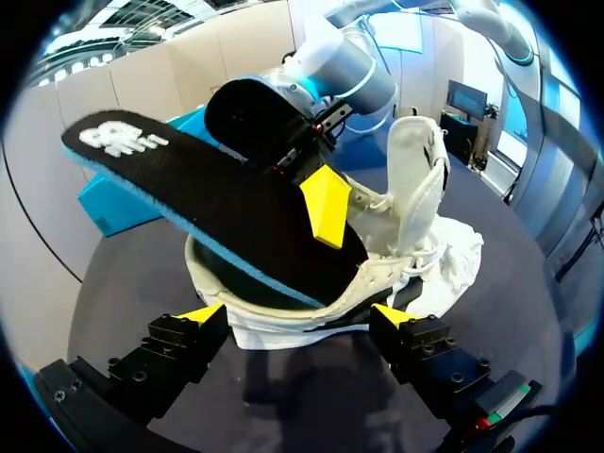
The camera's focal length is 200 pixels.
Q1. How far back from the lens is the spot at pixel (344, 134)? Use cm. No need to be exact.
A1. approx. 50cm

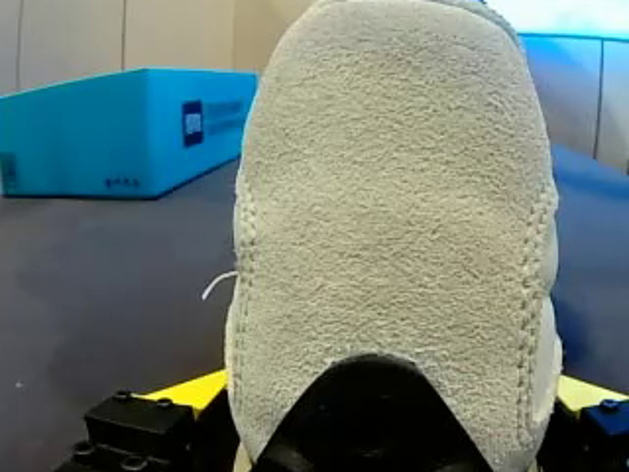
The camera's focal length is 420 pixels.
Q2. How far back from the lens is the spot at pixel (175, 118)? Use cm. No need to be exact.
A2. approx. 46cm

